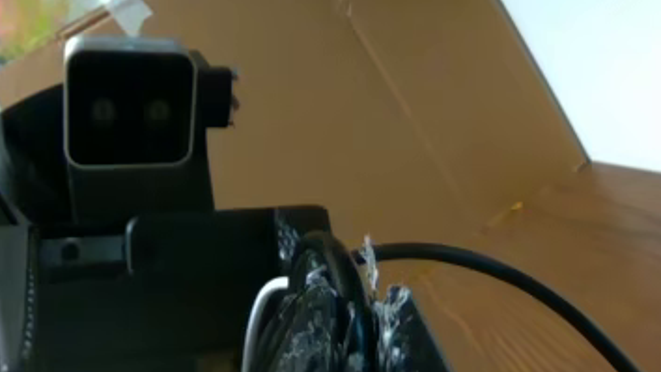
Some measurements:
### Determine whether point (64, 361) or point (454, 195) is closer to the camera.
point (64, 361)

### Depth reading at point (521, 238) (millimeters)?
876 mm

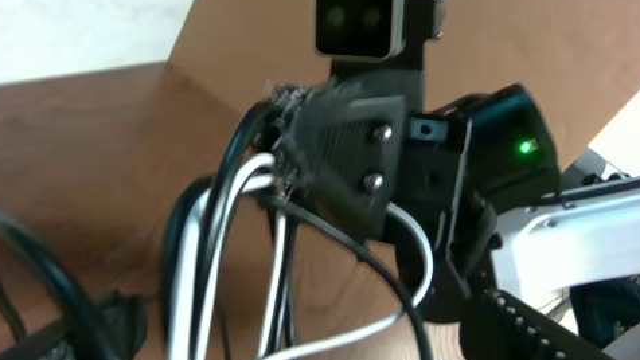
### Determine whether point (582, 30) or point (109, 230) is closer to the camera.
point (109, 230)

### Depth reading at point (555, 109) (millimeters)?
812 mm

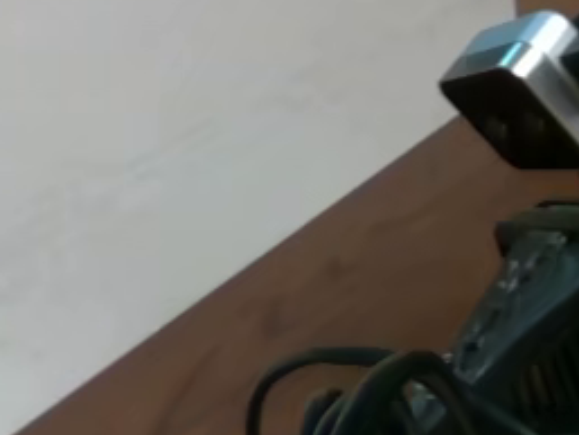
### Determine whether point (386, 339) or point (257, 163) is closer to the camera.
point (386, 339)

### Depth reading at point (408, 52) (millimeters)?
824 mm

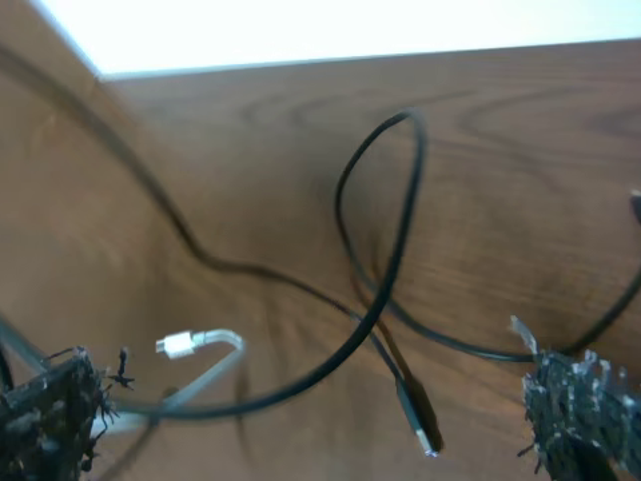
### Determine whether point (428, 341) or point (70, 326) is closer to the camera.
point (428, 341)

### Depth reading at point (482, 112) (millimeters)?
397 mm

